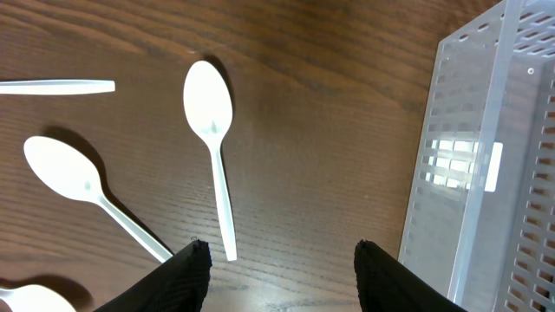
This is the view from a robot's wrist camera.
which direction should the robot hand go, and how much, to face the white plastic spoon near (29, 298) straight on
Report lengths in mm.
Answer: 211 mm to the left and 139 mm down.
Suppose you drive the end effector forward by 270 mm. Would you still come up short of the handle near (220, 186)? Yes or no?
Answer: No.
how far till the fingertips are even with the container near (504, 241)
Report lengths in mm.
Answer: 132 mm.
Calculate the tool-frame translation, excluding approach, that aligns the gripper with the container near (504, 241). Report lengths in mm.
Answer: 213 mm to the right and 116 mm down.
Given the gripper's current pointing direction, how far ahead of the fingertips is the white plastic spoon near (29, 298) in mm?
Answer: 87 mm.
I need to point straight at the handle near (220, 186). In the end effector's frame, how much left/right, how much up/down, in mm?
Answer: 51 mm to the left and 57 mm down.
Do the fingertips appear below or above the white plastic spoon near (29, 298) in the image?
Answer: Above.
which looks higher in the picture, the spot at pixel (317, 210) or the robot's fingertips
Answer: The spot at pixel (317, 210).
